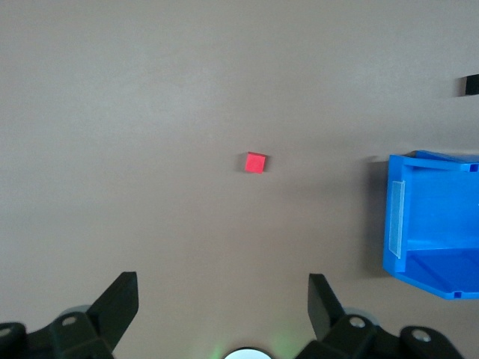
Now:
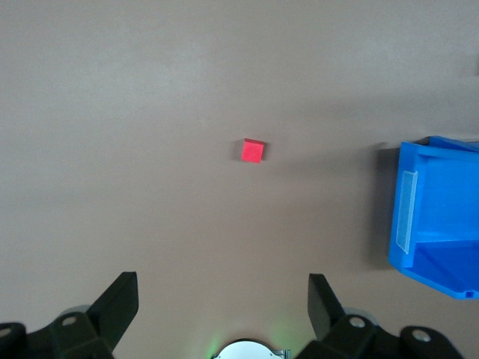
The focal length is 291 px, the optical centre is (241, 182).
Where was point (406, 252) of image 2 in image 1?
[398, 257]
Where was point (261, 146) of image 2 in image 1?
[263, 158]
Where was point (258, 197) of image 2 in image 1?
[260, 206]
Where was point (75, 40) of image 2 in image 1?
[100, 65]
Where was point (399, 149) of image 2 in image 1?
[388, 162]
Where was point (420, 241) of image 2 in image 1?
[413, 249]
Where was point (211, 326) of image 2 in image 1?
[214, 334]
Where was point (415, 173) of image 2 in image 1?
[403, 182]
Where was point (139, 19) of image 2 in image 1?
[157, 47]
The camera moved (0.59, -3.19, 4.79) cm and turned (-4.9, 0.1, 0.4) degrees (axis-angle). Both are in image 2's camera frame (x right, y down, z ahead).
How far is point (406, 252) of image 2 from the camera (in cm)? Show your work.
Same point in image 1: (398, 257)
Lens distortion: small
Corrected for the turn = (398, 257) rotated by (4.9, -0.1, -0.4) degrees = (395, 230)
Parallax in y = 230 − 252 = -22 px
Pixels from centre = 230 − 182 = 48 px
Depth = (focal length × move down − pixels from centre × move ahead) ÷ parallax = (291 × (-3.19) − 48 × 4.79) ÷ (-22) = (-928.29 − 229.92) ÷ (-22) = -1158.21 ÷ (-22) = 52.6 cm
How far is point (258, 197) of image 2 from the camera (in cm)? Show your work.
Same point in image 1: (260, 206)
Lens distortion: small
Corrected for the turn = (260, 206) rotated by (4.9, -0.1, -0.4) degrees = (260, 181)
Parallax in y = 181 − 197 = -16 px
Pixels from centre = 181 − 182 = -1 px
Depth = (focal length × move down − pixels from centre × move ahead) ÷ parallax = (291 × (-3.19) − (-1) × 4.79) ÷ (-16) = (-928.29 − (-4.79)) ÷ (-16) = -923.5 ÷ (-16) = 57.7 cm
